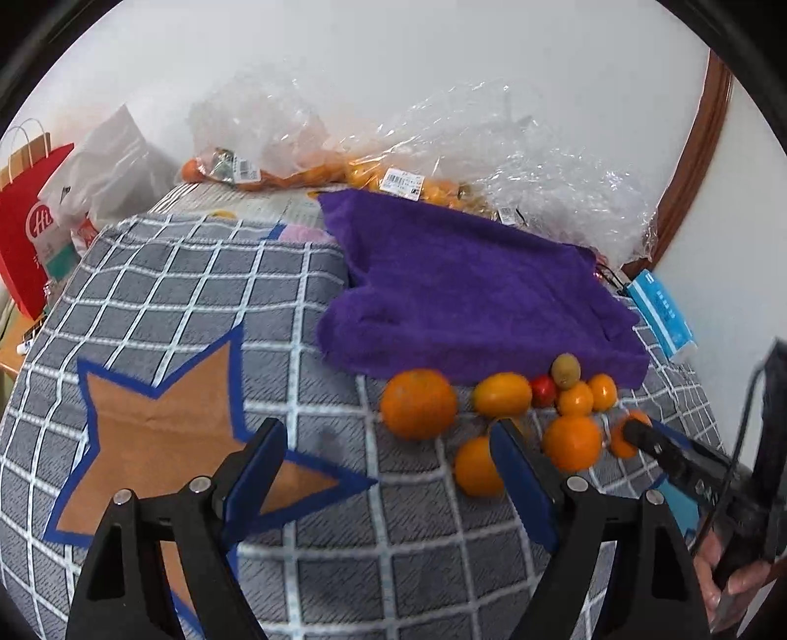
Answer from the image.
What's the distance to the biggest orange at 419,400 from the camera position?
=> 15.2 cm.
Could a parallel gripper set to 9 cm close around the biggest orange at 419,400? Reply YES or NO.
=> YES.
